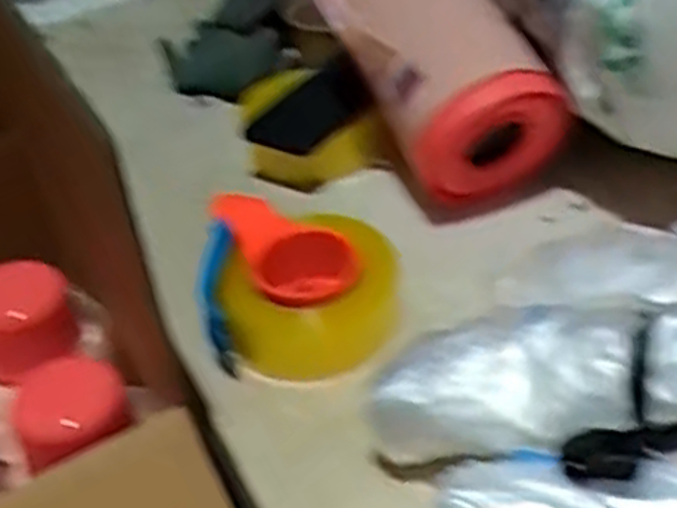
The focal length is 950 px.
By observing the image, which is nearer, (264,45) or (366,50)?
(366,50)

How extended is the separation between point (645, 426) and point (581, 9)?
324 millimetres

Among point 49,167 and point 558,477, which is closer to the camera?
point 558,477

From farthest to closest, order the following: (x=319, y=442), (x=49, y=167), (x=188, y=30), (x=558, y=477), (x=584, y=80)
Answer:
(x=49, y=167)
(x=188, y=30)
(x=584, y=80)
(x=319, y=442)
(x=558, y=477)

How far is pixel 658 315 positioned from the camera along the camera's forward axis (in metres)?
0.512

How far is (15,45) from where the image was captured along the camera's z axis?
80.8cm

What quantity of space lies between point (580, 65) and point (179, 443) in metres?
0.395

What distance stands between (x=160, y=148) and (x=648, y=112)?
458mm

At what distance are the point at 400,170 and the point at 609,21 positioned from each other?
0.251m

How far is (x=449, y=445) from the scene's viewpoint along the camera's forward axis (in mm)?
553

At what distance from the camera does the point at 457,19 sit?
0.815 metres

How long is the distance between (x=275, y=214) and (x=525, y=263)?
0.657 feet

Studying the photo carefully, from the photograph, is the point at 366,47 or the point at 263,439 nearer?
the point at 263,439

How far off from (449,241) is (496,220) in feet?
0.138

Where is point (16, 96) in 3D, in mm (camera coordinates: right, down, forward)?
(-302, -148, 898)

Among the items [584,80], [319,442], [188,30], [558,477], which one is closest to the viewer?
[558,477]

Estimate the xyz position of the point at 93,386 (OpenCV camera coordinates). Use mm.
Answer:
(-166, 90, 650)

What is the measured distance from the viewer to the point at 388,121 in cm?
79.9

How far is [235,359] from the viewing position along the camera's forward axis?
2.176 ft

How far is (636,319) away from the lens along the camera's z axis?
20.27 inches

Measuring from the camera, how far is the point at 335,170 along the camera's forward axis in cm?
81.6

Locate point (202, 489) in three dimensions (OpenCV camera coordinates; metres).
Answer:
(-0.079, 0.137, 0.559)

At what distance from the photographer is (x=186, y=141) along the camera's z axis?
2.894 feet
